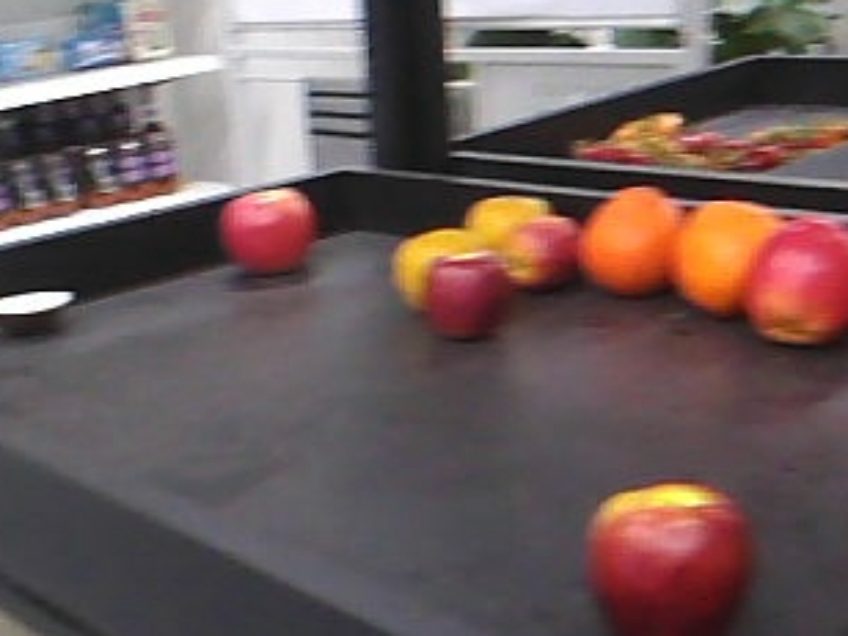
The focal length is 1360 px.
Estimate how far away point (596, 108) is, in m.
1.879
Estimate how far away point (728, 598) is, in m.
0.619
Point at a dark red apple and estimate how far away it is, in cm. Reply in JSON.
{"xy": [262, 229], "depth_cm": 140.7}
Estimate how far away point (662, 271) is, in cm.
121.8
